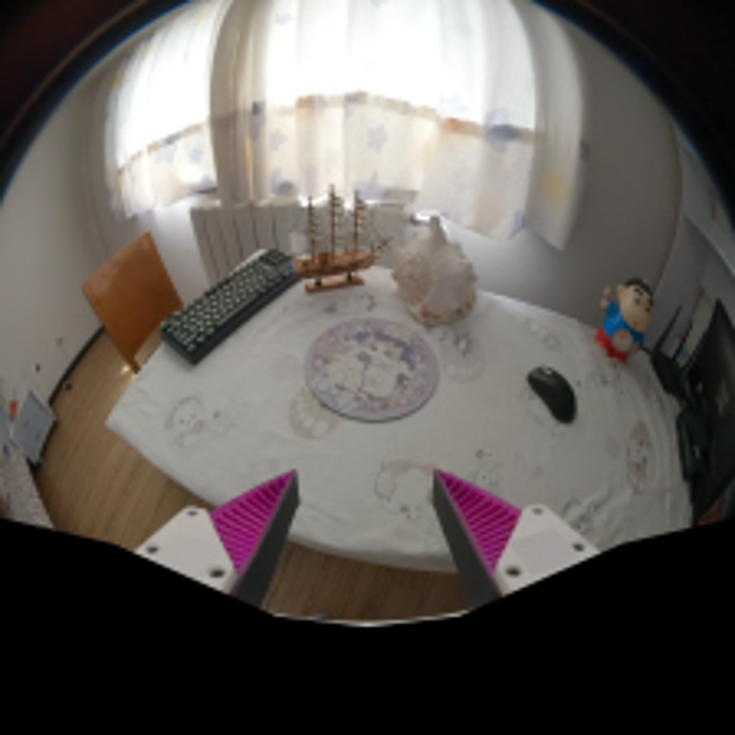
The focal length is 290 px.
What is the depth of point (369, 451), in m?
0.383
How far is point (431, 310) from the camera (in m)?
0.550
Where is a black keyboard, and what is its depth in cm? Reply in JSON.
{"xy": [228, 306], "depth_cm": 51.3}
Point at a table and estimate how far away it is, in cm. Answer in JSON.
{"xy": [231, 444], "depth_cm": 37.1}
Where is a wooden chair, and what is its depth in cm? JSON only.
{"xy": [132, 293], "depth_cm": 72.5}
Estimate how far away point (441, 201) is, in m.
0.670
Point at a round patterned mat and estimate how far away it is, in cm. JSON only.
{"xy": [372, 375], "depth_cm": 46.8}
